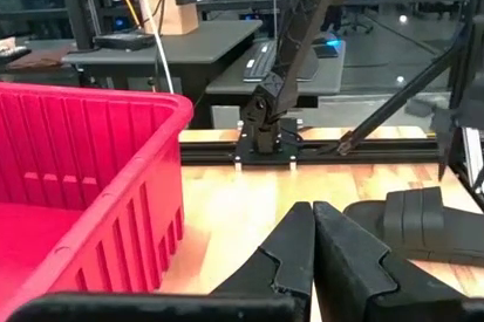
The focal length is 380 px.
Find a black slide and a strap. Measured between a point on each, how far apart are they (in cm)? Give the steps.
Black slide: at (428, 232), depth ≈ 48.7 cm
Strap: at (413, 211), depth ≈ 50.6 cm
Difference across the image ≈ 2.7 cm
Depth difference = 50.6 - 48.7 = 1.9 cm
Distance = sqrt(difference across the image^2 + depth difference^2) = sqrt(2.7^2 + 1.9^2) = 3.3 cm
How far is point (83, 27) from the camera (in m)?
1.121
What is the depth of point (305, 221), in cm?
8.9
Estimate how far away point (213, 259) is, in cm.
53.0
